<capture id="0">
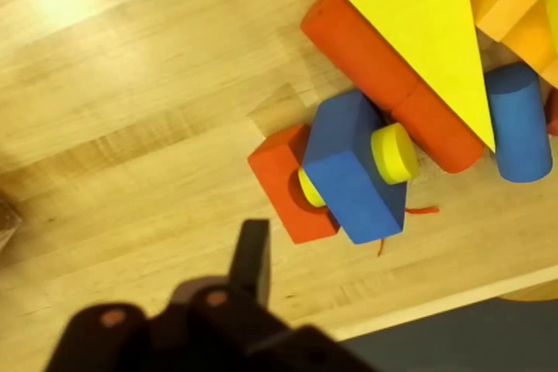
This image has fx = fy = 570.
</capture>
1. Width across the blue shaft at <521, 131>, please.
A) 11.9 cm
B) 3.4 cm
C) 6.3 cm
B)
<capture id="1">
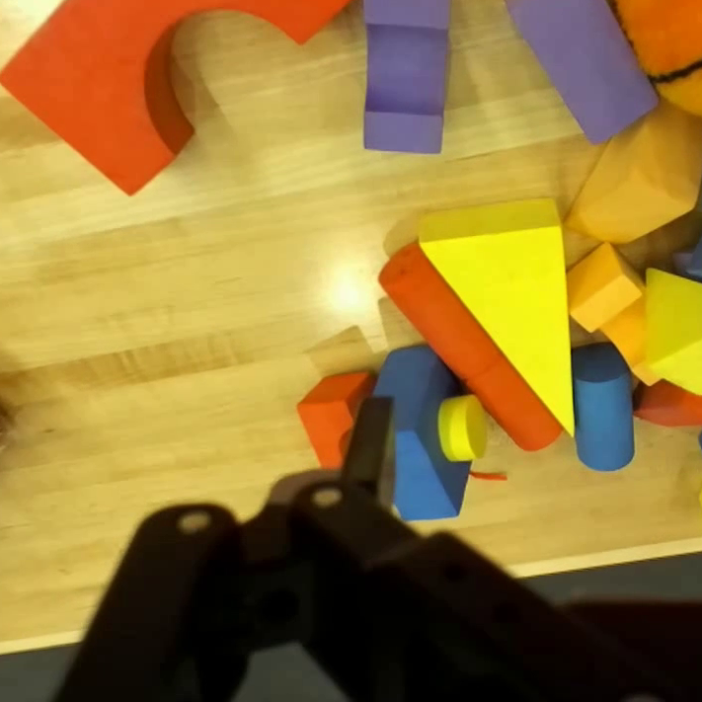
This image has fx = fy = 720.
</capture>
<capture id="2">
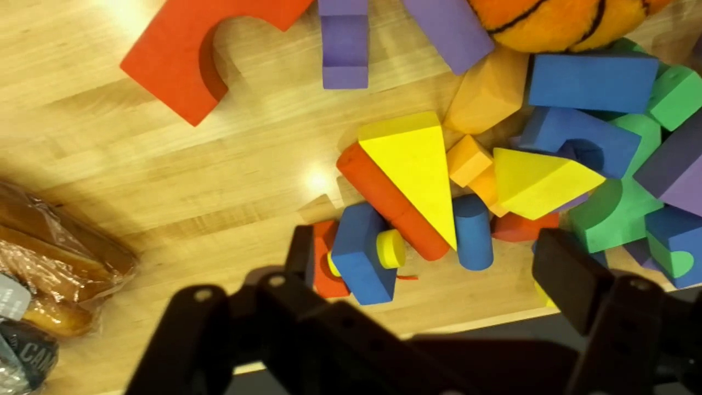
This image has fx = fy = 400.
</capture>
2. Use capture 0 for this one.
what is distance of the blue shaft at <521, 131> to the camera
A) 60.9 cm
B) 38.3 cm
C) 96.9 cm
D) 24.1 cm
B)
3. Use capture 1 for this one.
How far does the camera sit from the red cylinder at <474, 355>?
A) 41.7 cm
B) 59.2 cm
A)
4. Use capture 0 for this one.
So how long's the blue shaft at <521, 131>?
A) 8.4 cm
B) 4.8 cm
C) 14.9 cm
A)
